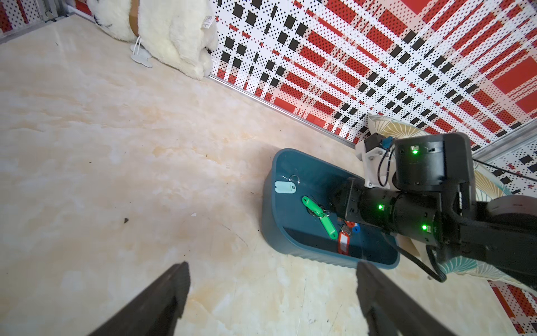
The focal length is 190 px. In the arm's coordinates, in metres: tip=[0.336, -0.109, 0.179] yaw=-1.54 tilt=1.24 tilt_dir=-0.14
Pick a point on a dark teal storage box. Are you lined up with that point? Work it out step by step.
Dark teal storage box: pixel (306, 235)
Where the gripper would land, going straight down: (201, 313)
Error right in the image ≈ 0.153 m
Error up in the image ≈ 0.109 m
Image right, in the arm's axes = (cos(yaw), sin(yaw)) = (cos(-1.54), sin(-1.54)) = (0.031, -1.000)
Image up, in the arm's axes = (-sin(yaw), cos(yaw)) = (1.000, 0.031)
Move = error right * image right + error up * image up = 0.153 * (0.031, -1.000) + 0.109 * (1.000, 0.031) = (0.114, -0.150) m
Goal = tip + move = (0.336, -0.109) + (0.114, -0.150) = (0.450, -0.259) m
Distance to move = sqrt(0.114^2 + (-0.150)^2) = 0.188 m
Lined up (within 0.02 m)? 0.188 >= 0.02, so no
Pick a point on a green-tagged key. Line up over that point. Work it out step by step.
Green-tagged key: pixel (310, 204)
Where the gripper would land, going straight down: (201, 313)
Error right in the image ≈ 0.163 m
Error up in the image ≈ 0.164 m
Image right, in the arm's axes = (cos(yaw), sin(yaw)) = (cos(-1.54), sin(-1.54)) = (0.031, -1.000)
Image up, in the arm's axes = (-sin(yaw), cos(yaw)) = (1.000, 0.031)
Move = error right * image right + error up * image up = 0.163 * (0.031, -1.000) + 0.164 * (1.000, 0.031) = (0.169, -0.158) m
Goal = tip + move = (0.336, -0.109) + (0.169, -0.158) = (0.505, -0.267) m
Distance to move = sqrt(0.169^2 + (-0.158)^2) = 0.231 m
Lined up already (within 0.02 m)? 0.231 >= 0.02, so no
